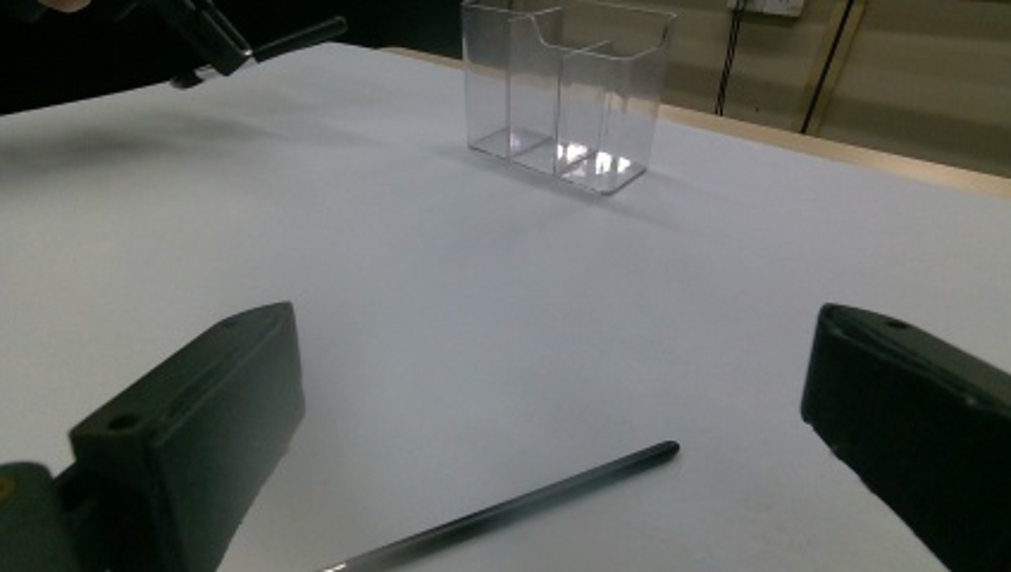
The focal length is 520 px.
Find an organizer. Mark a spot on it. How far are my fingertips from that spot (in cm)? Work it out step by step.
Where the fingertips would meet: pixel (545, 314), depth ≈ 11.2 cm
Organizer: pixel (563, 58), depth ≈ 30.2 cm
Ahead = object depth − fingertip depth = 30.2 − 11.2 = 19.0 cm
Right of the fingertips ≈ 2.6 cm
Down from the fingertips ≈ -13.9 cm
Straight-line distance = √(ahead² + right² + down²) = √(19.0² + 2.6² + (-13.9)²) = 23.7 cm
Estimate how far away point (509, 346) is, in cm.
22.7
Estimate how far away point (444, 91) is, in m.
0.503
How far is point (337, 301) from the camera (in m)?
0.252
